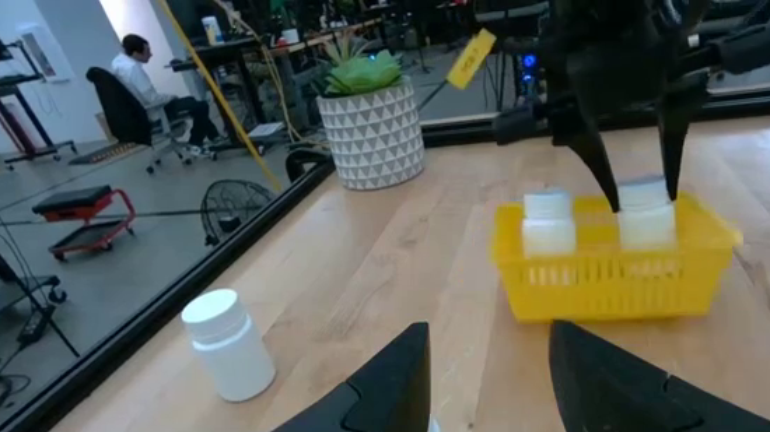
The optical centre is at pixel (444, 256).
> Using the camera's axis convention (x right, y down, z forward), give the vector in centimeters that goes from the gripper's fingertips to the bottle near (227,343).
(-15.1, 3.7, 18.2)
